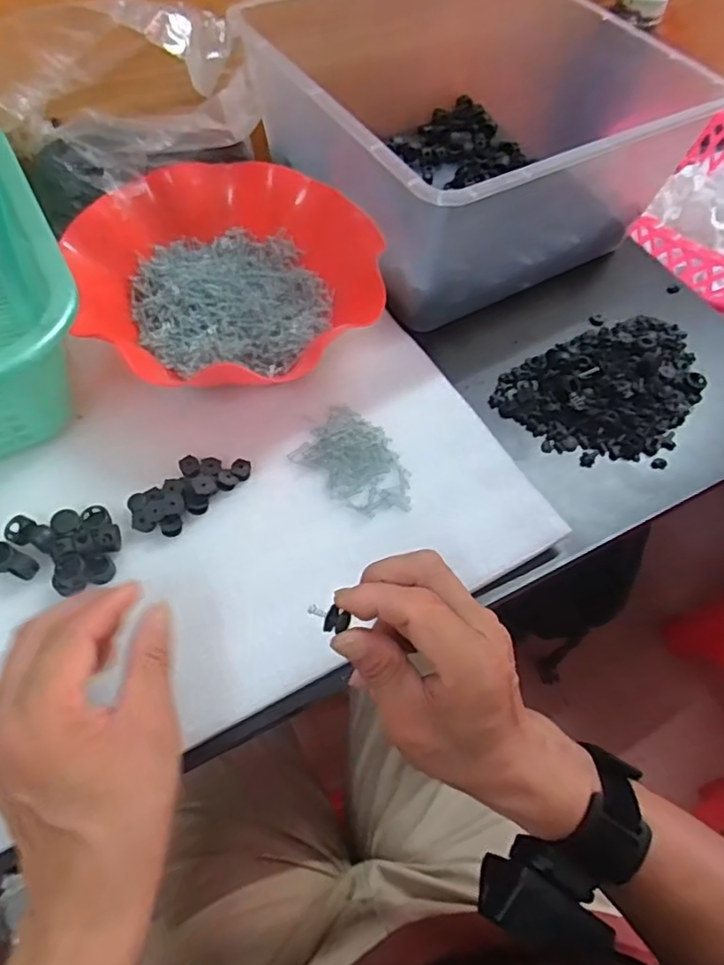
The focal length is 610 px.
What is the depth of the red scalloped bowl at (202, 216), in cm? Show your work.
Edges: (61, 249), (385, 249)
Real size ~ 24.2 cm
Size in pixels = 385 - 61 = 324 px
Distance = focal length * real size / size in pixels = 610 * 24.2 / 324 = 45.6 cm
